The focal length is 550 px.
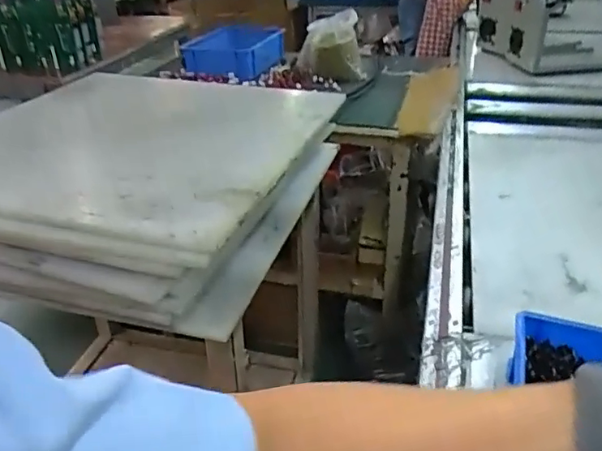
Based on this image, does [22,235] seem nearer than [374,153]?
Yes

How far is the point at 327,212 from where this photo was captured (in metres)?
1.363

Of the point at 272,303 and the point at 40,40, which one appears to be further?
the point at 272,303

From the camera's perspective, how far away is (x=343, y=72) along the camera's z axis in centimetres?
145.6

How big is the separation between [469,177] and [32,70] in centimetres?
97.1

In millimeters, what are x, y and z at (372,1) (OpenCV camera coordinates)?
(360, -1123, 2740)

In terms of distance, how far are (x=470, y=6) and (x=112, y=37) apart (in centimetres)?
141.4

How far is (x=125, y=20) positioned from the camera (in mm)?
1649

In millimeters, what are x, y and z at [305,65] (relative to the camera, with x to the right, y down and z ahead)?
(12, -444, 1515)

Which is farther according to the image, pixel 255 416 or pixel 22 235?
pixel 22 235

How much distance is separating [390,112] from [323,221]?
1.073 feet

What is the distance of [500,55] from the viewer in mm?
1670

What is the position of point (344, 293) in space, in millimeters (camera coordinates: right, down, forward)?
(115, 180, 1452)

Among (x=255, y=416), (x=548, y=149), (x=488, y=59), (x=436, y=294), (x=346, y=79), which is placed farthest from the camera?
(x=488, y=59)

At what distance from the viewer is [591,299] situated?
0.656 m

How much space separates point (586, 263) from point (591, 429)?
18.76 inches

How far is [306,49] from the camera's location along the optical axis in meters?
1.498

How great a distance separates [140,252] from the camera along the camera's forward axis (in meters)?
0.622

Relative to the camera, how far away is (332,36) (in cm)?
142.4

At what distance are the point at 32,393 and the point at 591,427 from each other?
0.902 feet

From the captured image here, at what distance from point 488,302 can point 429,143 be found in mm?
568

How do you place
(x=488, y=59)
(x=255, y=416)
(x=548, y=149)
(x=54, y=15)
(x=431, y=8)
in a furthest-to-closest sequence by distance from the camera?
(x=431, y=8), (x=488, y=59), (x=54, y=15), (x=548, y=149), (x=255, y=416)

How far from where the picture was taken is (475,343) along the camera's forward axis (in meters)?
0.580
